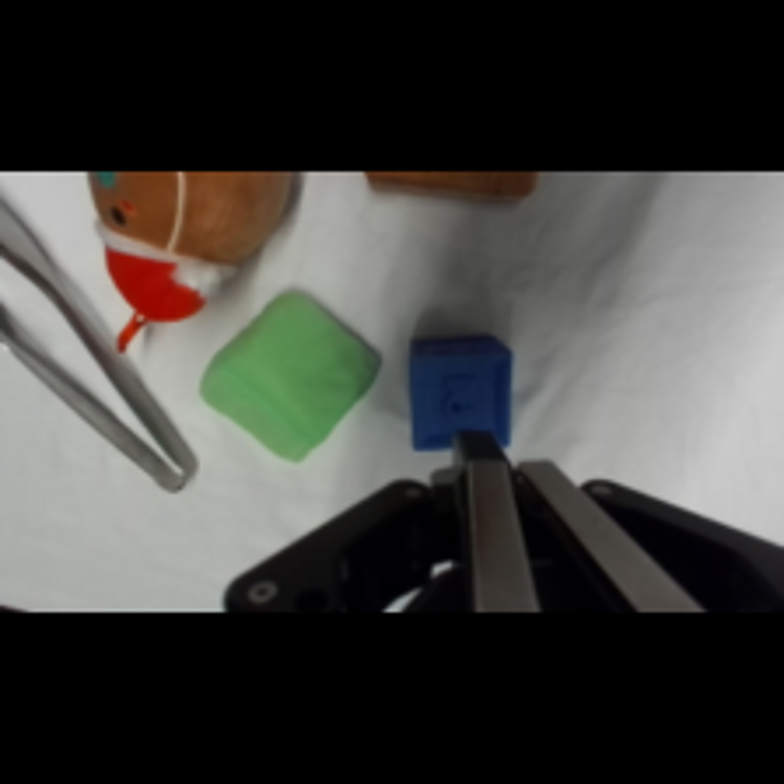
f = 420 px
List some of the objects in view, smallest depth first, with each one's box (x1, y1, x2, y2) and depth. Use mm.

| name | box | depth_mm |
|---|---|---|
| brown plush toy | [91, 172, 294, 350] | 201 |
| blue cube | [410, 336, 514, 452] | 235 |
| green block | [203, 294, 382, 462] | 247 |
| metal tongs | [0, 203, 196, 494] | 262 |

